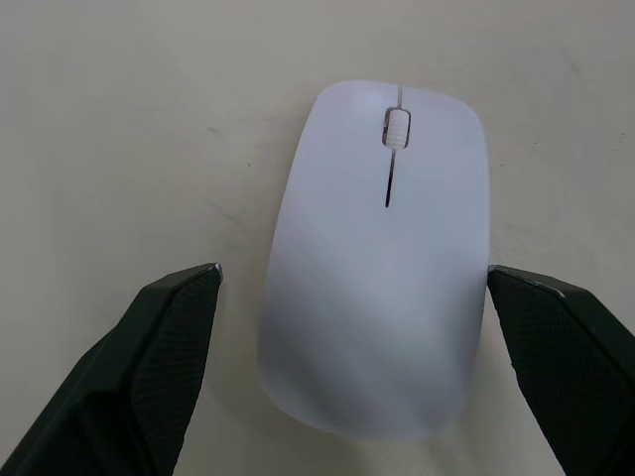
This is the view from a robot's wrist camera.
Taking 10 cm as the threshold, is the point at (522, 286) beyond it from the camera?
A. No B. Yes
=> A
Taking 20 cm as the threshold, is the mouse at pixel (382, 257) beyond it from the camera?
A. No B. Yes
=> A
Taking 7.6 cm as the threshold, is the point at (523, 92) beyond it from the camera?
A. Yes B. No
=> A
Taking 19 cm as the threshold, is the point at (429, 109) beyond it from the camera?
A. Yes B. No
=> B
